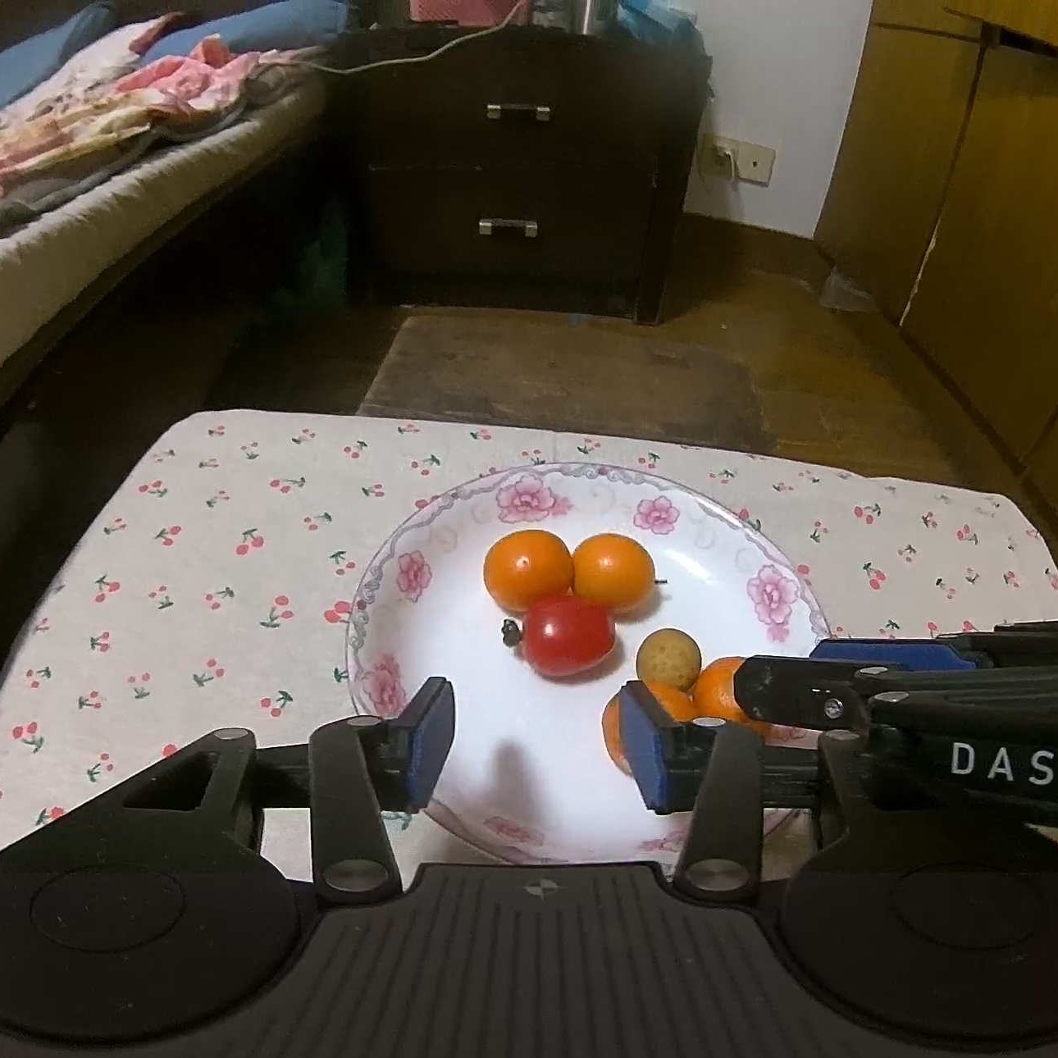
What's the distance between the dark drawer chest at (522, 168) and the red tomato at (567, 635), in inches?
distance from the dark drawer chest at (522, 168) to the red tomato at (567, 635) is roughly 33.5 inches

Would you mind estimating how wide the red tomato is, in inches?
For the red tomato, the width is 1.4 inches.

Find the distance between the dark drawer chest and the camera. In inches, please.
In this image, the depth of the dark drawer chest is roughly 31.8 inches.

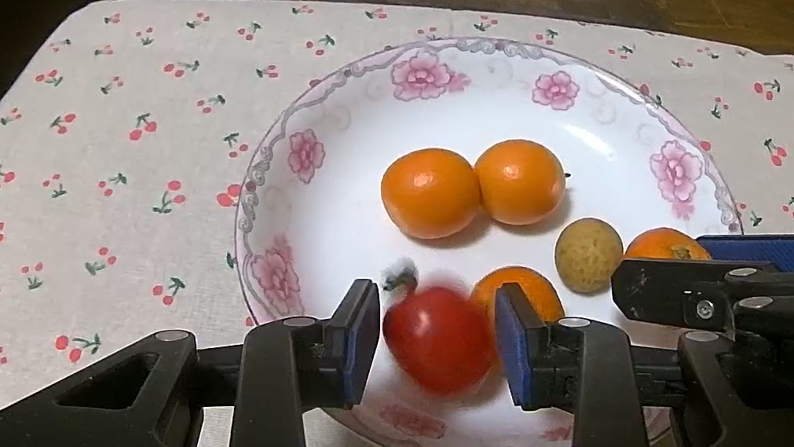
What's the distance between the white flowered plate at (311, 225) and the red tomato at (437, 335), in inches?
distance from the white flowered plate at (311, 225) to the red tomato at (437, 335) is roughly 3.4 inches

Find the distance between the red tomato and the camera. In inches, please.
In this image, the depth of the red tomato is roughly 5.7 inches.

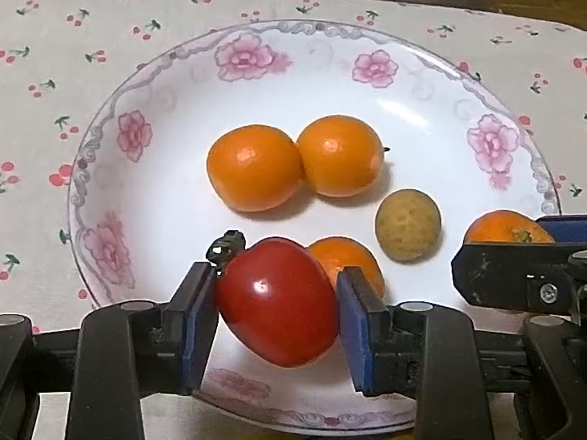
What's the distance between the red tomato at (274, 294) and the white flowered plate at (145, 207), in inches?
distance from the red tomato at (274, 294) to the white flowered plate at (145, 207) is roughly 3.9 inches

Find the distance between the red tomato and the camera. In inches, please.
In this image, the depth of the red tomato is roughly 5.7 inches.

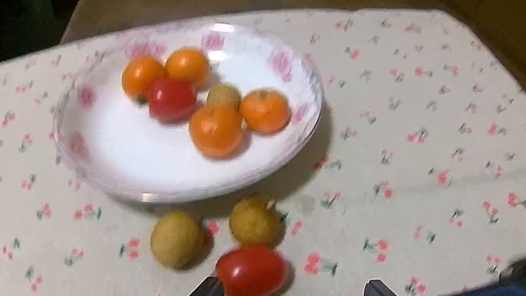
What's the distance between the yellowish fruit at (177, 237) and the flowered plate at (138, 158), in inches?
distance from the yellowish fruit at (177, 237) to the flowered plate at (138, 158) is roughly 3.1 inches

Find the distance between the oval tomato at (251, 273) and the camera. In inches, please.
In this image, the depth of the oval tomato at (251, 273) is roughly 7.1 inches.

